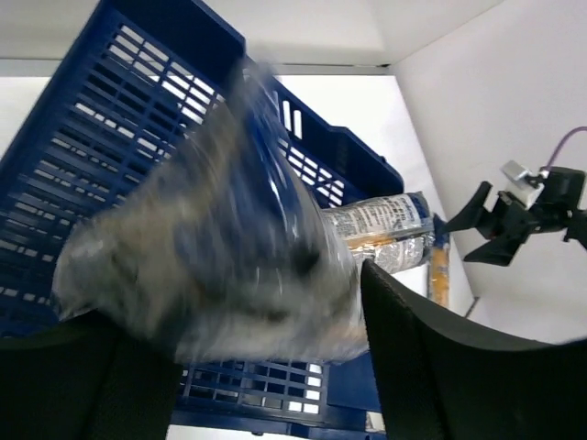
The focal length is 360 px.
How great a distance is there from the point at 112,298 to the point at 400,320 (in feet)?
0.231

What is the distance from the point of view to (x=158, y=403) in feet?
0.326

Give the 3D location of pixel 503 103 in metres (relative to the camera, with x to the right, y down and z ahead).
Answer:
(0.525, -0.301, 0.893)

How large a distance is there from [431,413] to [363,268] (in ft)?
0.220

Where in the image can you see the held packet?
(211,265)

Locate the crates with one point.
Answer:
[83,118]

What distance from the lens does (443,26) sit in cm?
85.3

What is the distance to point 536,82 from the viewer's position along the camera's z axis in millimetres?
838

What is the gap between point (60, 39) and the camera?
39.6cm

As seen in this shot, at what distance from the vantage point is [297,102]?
1.041ft

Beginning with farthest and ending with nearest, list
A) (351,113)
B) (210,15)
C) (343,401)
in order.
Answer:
(351,113) → (343,401) → (210,15)

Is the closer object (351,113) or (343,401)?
(343,401)

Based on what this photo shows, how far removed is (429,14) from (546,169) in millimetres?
396

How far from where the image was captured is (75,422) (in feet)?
0.219

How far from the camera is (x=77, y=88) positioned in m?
0.218

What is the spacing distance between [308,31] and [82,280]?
0.644 metres

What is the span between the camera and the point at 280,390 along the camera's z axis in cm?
27.2

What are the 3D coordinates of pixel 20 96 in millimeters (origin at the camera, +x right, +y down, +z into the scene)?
(-284, -132, 371)

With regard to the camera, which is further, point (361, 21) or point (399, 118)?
point (399, 118)
